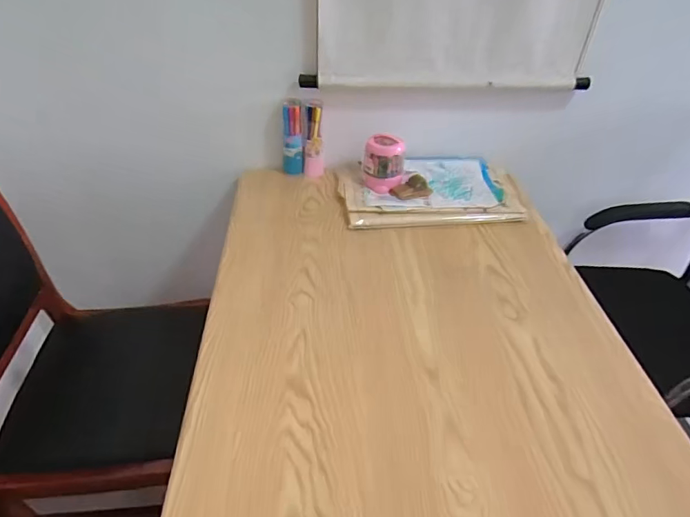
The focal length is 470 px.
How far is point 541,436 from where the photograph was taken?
0.62 m

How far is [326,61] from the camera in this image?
0.95 m

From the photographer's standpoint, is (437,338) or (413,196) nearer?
(437,338)

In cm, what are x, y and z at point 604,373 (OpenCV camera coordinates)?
(39.6, 17.6, 70.2)

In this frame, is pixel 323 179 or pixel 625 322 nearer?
pixel 323 179

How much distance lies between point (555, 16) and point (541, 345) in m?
0.65

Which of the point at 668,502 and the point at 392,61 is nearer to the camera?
the point at 668,502

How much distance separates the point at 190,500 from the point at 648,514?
536mm

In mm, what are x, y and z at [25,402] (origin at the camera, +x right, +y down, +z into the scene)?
(-639, 287, 942)

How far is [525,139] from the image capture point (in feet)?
3.68

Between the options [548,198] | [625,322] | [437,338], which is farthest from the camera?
[625,322]

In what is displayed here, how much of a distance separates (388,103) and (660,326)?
1007 mm

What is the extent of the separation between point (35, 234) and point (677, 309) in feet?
5.46

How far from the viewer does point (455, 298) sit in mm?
823

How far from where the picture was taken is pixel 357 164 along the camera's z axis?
110.1 centimetres

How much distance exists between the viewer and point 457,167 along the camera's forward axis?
109.1 centimetres

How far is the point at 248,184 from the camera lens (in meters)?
1.06

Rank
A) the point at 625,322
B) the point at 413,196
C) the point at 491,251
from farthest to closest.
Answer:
1. the point at 625,322
2. the point at 413,196
3. the point at 491,251

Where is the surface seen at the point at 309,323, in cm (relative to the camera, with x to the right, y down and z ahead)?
(-5.7, 10.6, 75.6)

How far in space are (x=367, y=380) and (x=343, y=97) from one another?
62.0 cm

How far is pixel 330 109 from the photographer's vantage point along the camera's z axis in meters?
1.02

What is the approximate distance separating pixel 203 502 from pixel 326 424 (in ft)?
0.56

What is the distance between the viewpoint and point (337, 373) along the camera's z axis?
0.69 m
